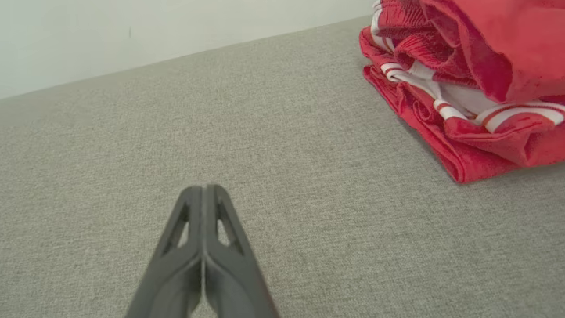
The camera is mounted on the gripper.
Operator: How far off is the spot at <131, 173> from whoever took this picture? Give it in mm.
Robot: 256 millimetres.
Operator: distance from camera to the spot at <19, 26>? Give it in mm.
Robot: 576 millimetres.
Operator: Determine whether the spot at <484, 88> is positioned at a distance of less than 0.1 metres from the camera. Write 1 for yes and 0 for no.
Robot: 0
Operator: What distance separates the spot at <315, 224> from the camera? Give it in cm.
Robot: 21.2 centimetres.
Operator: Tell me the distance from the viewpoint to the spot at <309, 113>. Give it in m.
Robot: 0.292 metres.
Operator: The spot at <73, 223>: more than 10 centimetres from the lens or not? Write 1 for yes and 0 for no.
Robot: 1
